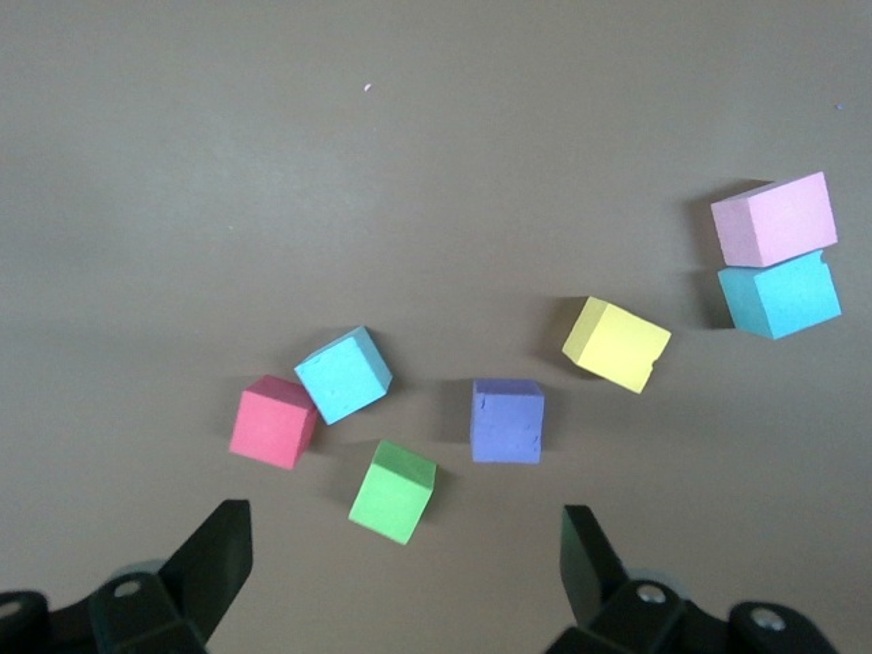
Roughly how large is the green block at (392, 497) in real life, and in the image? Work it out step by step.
Physical size ≈ 8.2 cm
Edges: (376, 533), (413, 452)
Apparent size = √((413 - 376)² + (533 - 452)²) = 89 px
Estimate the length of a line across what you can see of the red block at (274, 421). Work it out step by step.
Physical size ≈ 7.9 cm
Edges: (263, 461), (287, 380)
Apparent size = √((287 - 263)² + (461 - 380)²) = 84 px
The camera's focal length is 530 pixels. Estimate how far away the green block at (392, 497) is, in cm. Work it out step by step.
Distance from the camera = focal length · physical size / apparent size = 530 · 8.2 / 89 = 48.8 cm
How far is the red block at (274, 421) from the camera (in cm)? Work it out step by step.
Distance from the camera = focal length · physical size / apparent size = 530 · 7.9 / 84 = 49.8 cm
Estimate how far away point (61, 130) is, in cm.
48.5
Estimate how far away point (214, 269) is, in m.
0.504
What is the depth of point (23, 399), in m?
0.529
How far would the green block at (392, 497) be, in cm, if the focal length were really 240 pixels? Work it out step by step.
Distance from the camera = focal length · physical size / apparent size = 240 · 8.2 / 89 = 22.1 cm
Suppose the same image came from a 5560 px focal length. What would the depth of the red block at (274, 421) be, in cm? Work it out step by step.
Distance from the camera = focal length · physical size / apparent size = 5560 · 7.9 / 84 = 522.9 cm
